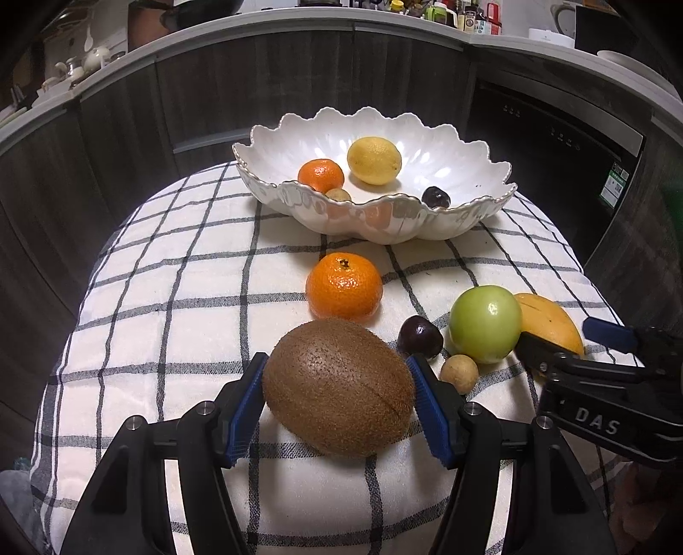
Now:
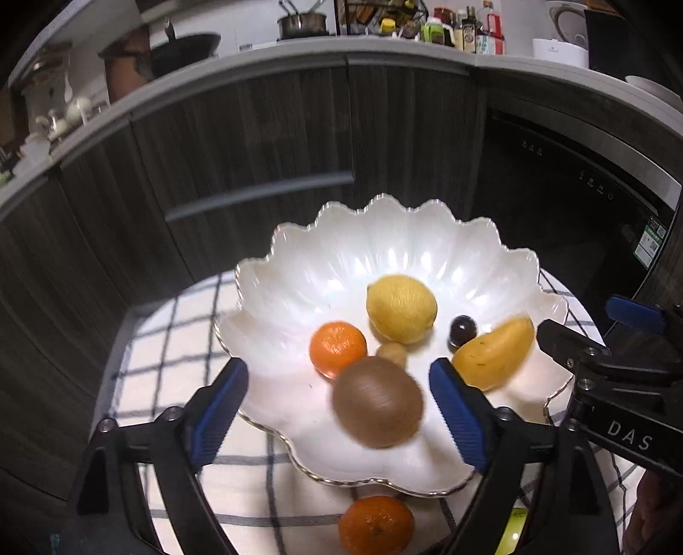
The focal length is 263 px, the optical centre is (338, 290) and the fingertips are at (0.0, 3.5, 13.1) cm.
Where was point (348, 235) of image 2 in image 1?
[338, 128]
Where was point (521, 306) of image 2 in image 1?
[477, 175]
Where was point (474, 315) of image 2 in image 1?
[443, 187]
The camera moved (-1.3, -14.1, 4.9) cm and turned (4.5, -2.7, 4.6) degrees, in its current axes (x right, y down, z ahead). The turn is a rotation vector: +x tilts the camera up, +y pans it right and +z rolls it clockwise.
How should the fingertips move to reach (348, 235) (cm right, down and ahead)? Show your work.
Match in image 1: (338, 128)
Lens distortion: too large to triangulate
Depth by eye ≈ 28.9 cm
Right of the camera = (x − centre x) × depth / focal length = (348 − 338) × 28.9 / 263 = 1.1 cm
Down from the camera = (y − centre y) × depth / focal length = (235 − 290) × 28.9 / 263 = -6.0 cm
From the fingertips = (right, down, depth) − fingertips = (1.1, -6.0, 28.9) − (0.0, 3.5, 13.1) = (1.1, -9.5, 15.8) cm
Between the fingers? no
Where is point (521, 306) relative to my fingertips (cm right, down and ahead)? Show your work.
Match in image 1: (477, 175)
Lens distortion: too large to triangulate
Depth by eye ≈ 20.6 cm
Right of the camera ≈ 17.5 cm
Down from the camera ≈ 1.5 cm
From the fingertips = (right, down, depth) − fingertips = (17.5, 1.5, 20.6) − (0.0, 3.5, 13.1) = (17.5, -2.0, 7.5) cm
Between the fingers? no
